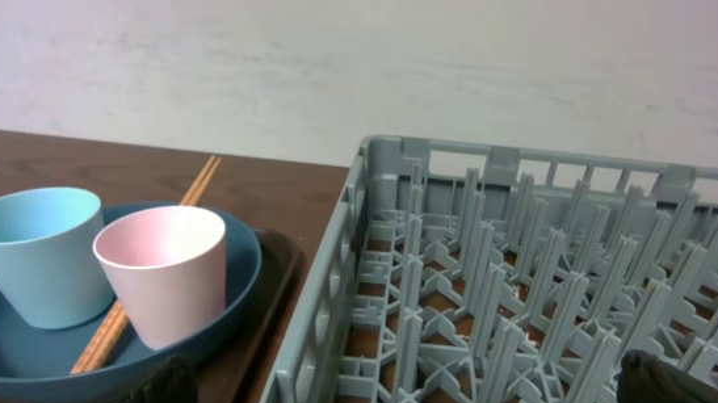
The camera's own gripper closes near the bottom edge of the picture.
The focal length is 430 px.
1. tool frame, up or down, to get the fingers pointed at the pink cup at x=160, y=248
down
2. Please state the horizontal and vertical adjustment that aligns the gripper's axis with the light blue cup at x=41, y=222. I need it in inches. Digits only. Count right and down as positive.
[-10.4, 2.0]
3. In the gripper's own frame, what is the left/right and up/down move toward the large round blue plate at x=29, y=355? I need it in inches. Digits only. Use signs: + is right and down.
[-9.8, 4.8]
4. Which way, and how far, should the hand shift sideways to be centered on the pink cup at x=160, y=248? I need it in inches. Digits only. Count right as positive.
-6.8
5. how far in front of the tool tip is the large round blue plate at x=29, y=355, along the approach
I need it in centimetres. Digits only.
15.2
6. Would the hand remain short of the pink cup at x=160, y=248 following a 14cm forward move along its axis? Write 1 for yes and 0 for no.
1
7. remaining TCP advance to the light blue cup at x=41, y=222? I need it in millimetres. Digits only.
212
